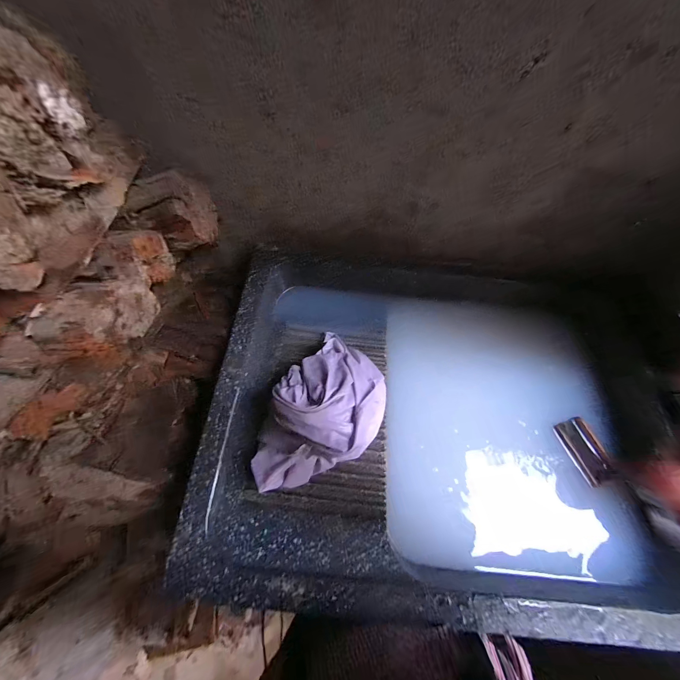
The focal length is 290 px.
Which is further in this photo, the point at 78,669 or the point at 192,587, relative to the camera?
the point at 78,669

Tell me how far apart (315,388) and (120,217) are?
371mm

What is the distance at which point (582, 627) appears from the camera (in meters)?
0.363

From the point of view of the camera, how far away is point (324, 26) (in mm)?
297

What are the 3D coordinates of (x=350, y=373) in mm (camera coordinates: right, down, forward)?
(17, 55, 467)

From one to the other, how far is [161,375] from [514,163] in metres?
0.667

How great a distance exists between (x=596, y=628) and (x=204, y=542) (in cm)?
51.9

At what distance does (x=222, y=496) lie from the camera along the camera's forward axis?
0.426m

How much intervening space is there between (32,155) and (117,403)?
0.338 m

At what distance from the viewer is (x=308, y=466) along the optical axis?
17.73 inches

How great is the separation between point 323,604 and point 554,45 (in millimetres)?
687

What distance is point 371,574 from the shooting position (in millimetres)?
384

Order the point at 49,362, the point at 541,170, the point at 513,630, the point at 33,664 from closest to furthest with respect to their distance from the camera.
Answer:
the point at 49,362 < the point at 513,630 < the point at 541,170 < the point at 33,664

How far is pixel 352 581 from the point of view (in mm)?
378

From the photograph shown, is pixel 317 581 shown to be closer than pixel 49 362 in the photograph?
No

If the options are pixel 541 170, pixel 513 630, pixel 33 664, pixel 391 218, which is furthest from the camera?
pixel 33 664

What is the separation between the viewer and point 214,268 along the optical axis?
577 mm

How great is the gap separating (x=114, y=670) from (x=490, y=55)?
1534 mm

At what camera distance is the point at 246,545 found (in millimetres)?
399

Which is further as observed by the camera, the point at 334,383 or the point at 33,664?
the point at 33,664

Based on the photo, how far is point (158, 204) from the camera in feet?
1.342

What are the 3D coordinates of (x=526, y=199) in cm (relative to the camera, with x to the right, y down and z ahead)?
(29.5, -22.3, 45.3)

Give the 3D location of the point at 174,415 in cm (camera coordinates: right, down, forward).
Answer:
(-30.6, 13.9, 52.9)
